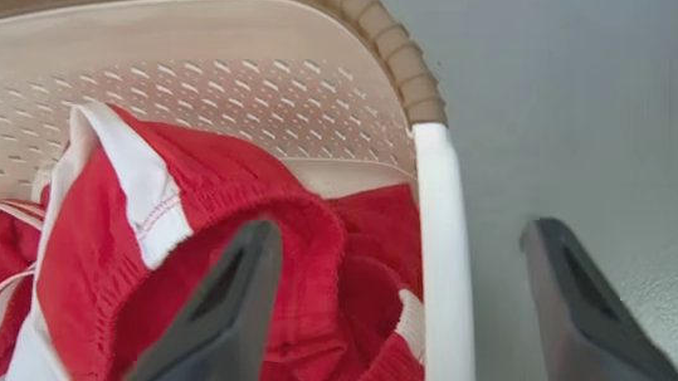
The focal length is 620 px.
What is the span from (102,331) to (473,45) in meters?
0.217

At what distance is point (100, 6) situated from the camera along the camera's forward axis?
0.218 metres

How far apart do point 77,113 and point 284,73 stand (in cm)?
8.2

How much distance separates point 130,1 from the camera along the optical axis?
21.6 centimetres

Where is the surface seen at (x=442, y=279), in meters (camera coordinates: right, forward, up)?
(0.024, 0.139, -0.020)

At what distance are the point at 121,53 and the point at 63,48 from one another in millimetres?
22

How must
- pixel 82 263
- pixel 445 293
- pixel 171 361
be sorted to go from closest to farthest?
pixel 171 361
pixel 445 293
pixel 82 263

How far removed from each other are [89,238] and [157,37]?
78mm

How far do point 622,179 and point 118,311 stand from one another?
22.6 cm

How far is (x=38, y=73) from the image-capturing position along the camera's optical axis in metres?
0.260

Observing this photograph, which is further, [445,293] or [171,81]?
[171,81]

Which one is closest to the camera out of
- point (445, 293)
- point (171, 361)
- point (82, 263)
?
point (171, 361)

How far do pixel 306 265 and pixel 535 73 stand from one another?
16.1 cm

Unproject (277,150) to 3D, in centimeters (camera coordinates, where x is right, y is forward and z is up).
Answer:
(-3.0, 30.3, 1.9)

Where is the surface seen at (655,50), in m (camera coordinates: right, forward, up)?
(0.156, 0.291, 0.069)

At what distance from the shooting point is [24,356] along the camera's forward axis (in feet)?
0.961

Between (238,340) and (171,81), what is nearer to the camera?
(238,340)

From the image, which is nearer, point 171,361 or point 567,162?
point 171,361

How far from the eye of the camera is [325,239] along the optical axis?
23.1 cm

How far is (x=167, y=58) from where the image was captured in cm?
24.4

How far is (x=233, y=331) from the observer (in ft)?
0.295

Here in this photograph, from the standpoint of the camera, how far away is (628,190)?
28.3 cm

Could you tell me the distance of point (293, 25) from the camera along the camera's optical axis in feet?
0.680
